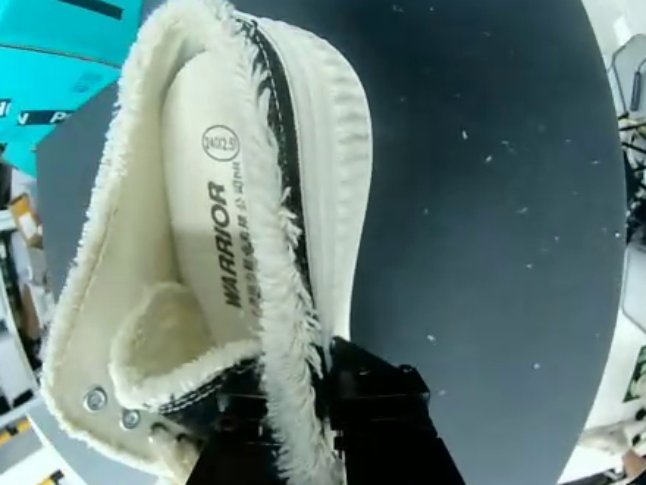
The point at (80, 66) or the point at (543, 58), which one's closer?
A: the point at (80, 66)
B: the point at (543, 58)
B
Which of the point at (554, 354) and the point at (571, 156) is the camera farther from?
A: the point at (571, 156)
B: the point at (554, 354)
B
what is distance of the point at (535, 371) to the camera
A: 12 inches
B: 50 inches
C: 6 inches
D: 25 inches
C
